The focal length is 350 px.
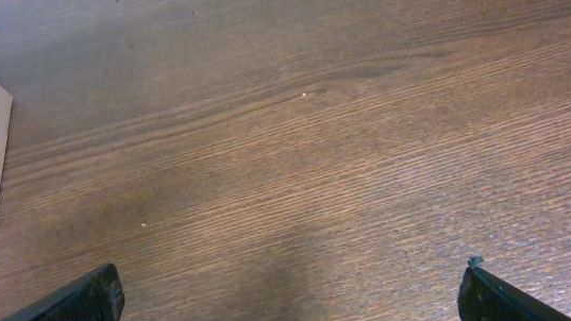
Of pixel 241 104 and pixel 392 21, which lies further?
pixel 392 21

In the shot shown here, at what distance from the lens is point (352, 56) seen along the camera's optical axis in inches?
10.74

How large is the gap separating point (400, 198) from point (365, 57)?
123mm

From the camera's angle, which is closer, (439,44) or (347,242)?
(347,242)

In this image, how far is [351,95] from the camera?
9.94 inches

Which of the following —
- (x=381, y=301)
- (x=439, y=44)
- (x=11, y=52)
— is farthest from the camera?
(x=11, y=52)

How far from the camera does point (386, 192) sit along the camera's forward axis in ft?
0.684

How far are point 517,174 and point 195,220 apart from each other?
0.648 ft

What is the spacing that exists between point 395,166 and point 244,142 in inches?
4.07

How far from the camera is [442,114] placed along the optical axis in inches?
9.10

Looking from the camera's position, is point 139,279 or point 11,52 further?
point 11,52

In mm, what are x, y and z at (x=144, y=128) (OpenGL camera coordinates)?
(-109, 25, -267)

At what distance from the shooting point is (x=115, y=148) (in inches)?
10.27

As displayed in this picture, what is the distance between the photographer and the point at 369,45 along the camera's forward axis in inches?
10.89

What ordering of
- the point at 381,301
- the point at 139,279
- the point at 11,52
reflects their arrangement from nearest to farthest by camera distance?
the point at 381,301
the point at 139,279
the point at 11,52

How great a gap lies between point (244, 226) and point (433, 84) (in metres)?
0.167

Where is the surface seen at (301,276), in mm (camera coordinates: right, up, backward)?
(9, -64, -190)

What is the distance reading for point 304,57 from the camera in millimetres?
281

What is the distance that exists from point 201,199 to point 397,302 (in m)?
0.131

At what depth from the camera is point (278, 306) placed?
18.4 centimetres

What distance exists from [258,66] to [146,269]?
0.567 feet

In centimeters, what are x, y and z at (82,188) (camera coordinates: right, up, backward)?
(-14.4, -2.0, -24.6)

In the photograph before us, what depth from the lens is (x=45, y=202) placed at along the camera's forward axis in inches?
9.60
